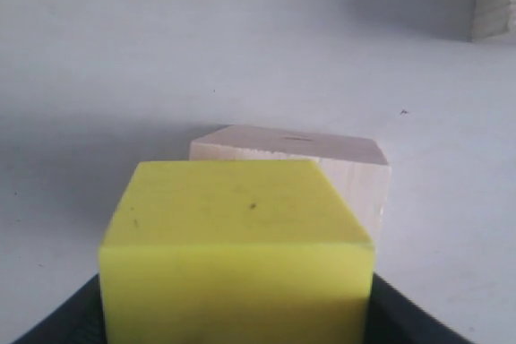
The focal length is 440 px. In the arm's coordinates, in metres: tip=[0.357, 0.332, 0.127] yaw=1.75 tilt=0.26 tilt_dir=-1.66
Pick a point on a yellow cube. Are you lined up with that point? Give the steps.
Yellow cube: at (235, 287)
Going straight down, the gripper lands at: (233, 303)
Error right in the image ≈ 0.006 m
Error up in the image ≈ 0.020 m
Image right, in the arm's axes = (cos(yaw), sin(yaw)) = (cos(1.75), sin(1.75)) = (-0.178, 0.984)
Image up, in the arm's axes = (-sin(yaw), cos(yaw)) = (-0.984, -0.178)
Move = error right * image right + error up * image up = 0.006 * (-0.178, 0.984) + 0.020 * (-0.984, -0.178) = (-0.021, 0.002) m
Target = tip + move = (0.357, 0.332) + (-0.021, 0.002) = (0.336, 0.334) m
Distance to move = sqrt((-0.021)^2 + 0.002^2) = 0.021 m
Lined up (within 0.02 m)? 0.021 >= 0.02, so no
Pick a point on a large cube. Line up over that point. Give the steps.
Large cube: at (338, 161)
Going straight down, the gripper lands at: (233, 303)
Error right in the image ≈ 0.026 m
Error up in the image ≈ 0.025 m
Image right, in the arm's axes = (cos(yaw), sin(yaw)) = (cos(1.75), sin(1.75)) = (-0.178, 0.984)
Image up, in the arm's axes = (-sin(yaw), cos(yaw)) = (-0.984, -0.178)
Move = error right * image right + error up * image up = 0.026 * (-0.178, 0.984) + 0.025 * (-0.984, -0.178) = (-0.029, 0.021) m
Target = tip + move = (0.357, 0.332) + (-0.029, 0.021) = (0.328, 0.353) m
Distance to move = sqrt((-0.029)^2 + 0.021^2) = 0.036 m
Lined up before moving (within 0.02 m)? 0.036 >= 0.02, so no
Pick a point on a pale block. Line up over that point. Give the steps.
Pale block: at (494, 14)
Going straight down, the gripper lands at: (233, 303)
Error right in the image ≈ 0.084 m
Error up in the image ≈ 0.082 m
Image right, in the arm's axes = (cos(yaw), sin(yaw)) = (cos(1.75), sin(1.75)) = (-0.178, 0.984)
Image up, in the arm's axes = (-sin(yaw), cos(yaw)) = (-0.984, -0.178)
Move = error right * image right + error up * image up = 0.084 * (-0.178, 0.984) + 0.082 * (-0.984, -0.178) = (-0.096, 0.068) m
Target = tip + move = (0.357, 0.332) + (-0.096, 0.068) = (0.261, 0.400) m
Distance to move = sqrt((-0.096)^2 + 0.068^2) = 0.118 m
Lined up before moving (within 0.02 m)? 0.118 >= 0.02, so no
